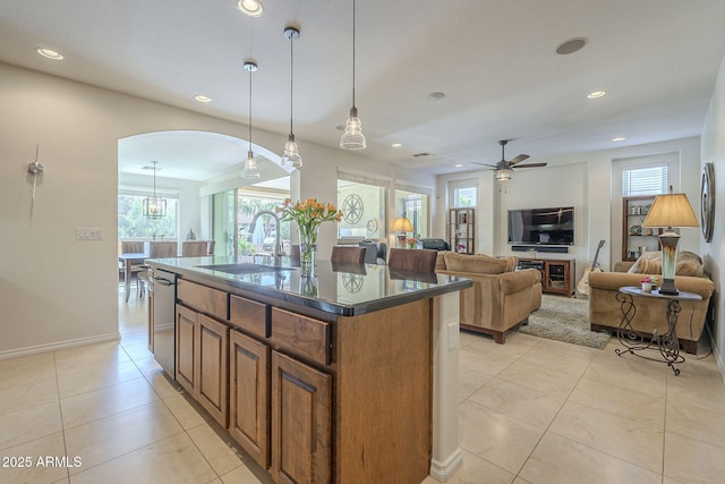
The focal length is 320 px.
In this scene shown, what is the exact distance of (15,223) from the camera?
9.87 feet

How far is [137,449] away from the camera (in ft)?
5.58

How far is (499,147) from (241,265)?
16.6 feet

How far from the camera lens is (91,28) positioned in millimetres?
2443

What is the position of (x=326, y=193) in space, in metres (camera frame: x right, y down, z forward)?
(-0.62, -0.84, 5.57)

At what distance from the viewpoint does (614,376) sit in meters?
2.60

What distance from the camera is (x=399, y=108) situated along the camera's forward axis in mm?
3986

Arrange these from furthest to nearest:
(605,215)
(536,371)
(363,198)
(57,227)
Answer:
(363,198)
(605,215)
(57,227)
(536,371)

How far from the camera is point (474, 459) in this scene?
5.41 feet

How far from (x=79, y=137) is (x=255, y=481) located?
146 inches

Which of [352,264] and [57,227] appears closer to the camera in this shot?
[352,264]

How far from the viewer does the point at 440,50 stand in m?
2.73

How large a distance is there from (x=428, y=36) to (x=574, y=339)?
10.9 feet

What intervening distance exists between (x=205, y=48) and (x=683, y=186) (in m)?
6.97

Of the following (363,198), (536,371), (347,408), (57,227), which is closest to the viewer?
(347,408)

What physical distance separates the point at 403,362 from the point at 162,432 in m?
1.53

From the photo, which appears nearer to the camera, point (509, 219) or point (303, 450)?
point (303, 450)

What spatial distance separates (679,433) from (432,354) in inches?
65.1

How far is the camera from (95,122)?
3.38 m

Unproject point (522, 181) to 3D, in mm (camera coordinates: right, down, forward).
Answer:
(3503, -1312, 7027)

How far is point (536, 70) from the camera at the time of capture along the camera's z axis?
304 centimetres

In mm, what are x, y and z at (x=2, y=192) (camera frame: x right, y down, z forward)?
(-3297, -457, 2947)
